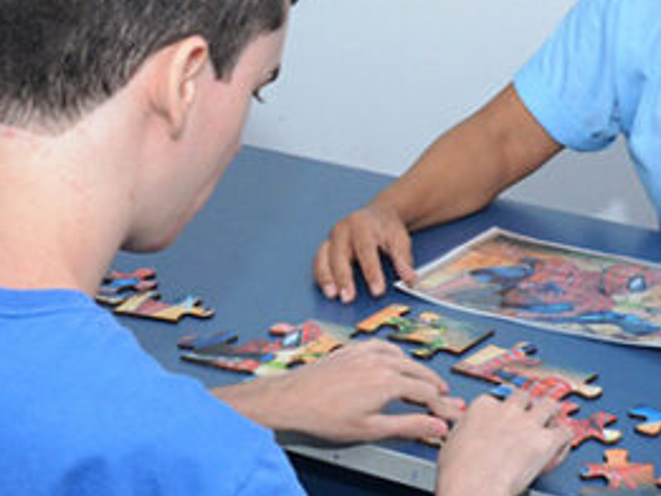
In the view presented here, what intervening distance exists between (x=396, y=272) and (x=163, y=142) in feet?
3.06

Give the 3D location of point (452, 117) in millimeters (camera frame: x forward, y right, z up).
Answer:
(3678, 260, 278)

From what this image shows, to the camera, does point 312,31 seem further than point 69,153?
Yes

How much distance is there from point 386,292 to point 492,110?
0.51 m

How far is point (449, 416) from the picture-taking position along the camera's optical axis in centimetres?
174

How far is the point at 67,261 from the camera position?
1243 mm

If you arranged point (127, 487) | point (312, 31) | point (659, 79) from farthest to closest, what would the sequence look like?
point (312, 31) → point (659, 79) → point (127, 487)

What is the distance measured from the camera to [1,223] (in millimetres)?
1229

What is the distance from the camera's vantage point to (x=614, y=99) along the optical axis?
2.53m

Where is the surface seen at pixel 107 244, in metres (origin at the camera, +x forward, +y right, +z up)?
(1.27, -0.16, 0.00)

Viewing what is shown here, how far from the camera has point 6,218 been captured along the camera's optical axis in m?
1.23

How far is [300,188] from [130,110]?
48.9 inches

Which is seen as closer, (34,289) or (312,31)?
(34,289)

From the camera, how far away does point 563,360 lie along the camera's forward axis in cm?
189

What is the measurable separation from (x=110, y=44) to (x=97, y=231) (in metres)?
0.14

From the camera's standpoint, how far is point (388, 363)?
5.82 feet

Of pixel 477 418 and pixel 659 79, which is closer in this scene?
pixel 477 418

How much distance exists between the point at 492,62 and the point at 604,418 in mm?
1911

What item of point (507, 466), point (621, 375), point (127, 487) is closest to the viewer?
point (127, 487)

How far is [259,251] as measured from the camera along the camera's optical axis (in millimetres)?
2246

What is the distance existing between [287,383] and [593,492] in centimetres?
33

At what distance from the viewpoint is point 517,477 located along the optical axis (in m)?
1.57

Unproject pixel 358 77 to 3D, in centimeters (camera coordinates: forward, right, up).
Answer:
(380, 6, 38)
